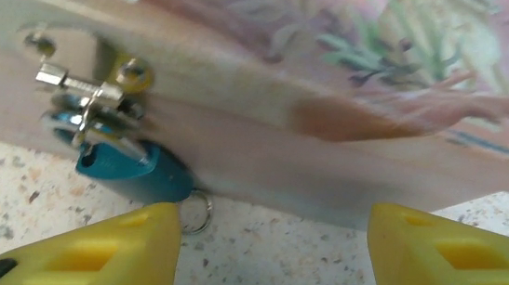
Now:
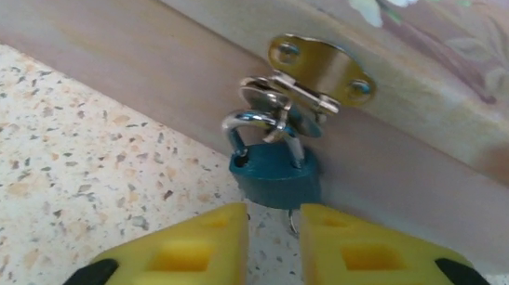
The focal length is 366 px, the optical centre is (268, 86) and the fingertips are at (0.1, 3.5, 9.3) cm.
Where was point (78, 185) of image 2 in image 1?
out of view
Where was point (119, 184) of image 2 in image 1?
out of view
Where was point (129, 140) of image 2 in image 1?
out of view
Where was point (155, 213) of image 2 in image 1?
[21, 219]
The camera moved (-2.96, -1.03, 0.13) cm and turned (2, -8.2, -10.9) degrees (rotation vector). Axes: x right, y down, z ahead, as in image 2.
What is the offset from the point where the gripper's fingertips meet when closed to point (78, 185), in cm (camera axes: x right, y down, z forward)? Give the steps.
Match in image 1: out of view, so can't triangulate
Depth ≈ 11.4 cm
Right of the camera = (x − centre x) × depth ÷ focal length = (78 − 268) × 11.4 ÷ 366 = -5.9 cm
Down from the camera = (y − centre y) × depth ÷ focal length = (185 − 86) × 11.4 ÷ 366 = 3.1 cm
From the fingertips = (right, down, depth) − fingertips = (-5.9, 3.1, 11.4) − (0.1, 3.5, 9.3) = (-6.0, -0.4, 2.1) cm
Between the fingers? no
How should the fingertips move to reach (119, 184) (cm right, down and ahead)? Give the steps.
Match in image 1: out of view, so can't triangulate
Depth ≈ 11.9 cm
Right of the camera = (x − centre x) × depth ÷ focal length = (119 − 268) × 11.9 ÷ 366 = -4.8 cm
Down from the camera = (y − centre y) × depth ÷ focal length = (184 − 86) × 11.9 ÷ 366 = 3.2 cm
From the fingertips = (right, down, depth) − fingertips = (-4.8, 3.2, 11.9) − (0.1, 3.5, 9.3) = (-4.9, -0.3, 2.6) cm
Between the fingers? no
